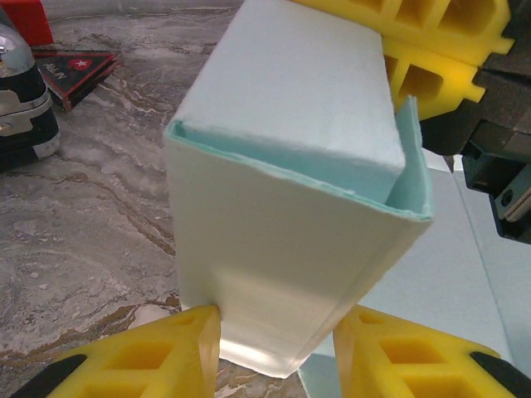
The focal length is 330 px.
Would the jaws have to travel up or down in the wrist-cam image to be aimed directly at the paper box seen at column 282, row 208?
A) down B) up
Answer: B
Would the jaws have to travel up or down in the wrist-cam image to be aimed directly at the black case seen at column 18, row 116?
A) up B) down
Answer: A
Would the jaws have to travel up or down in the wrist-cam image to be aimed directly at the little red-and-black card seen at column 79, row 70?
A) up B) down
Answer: A
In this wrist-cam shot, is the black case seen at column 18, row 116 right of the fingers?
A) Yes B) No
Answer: B
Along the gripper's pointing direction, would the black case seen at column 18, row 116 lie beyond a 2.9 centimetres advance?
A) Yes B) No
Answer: A
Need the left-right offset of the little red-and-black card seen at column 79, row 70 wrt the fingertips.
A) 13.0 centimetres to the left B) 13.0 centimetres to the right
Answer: A
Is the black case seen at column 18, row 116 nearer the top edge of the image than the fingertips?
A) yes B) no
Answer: A
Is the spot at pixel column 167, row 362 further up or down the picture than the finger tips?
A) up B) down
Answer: B
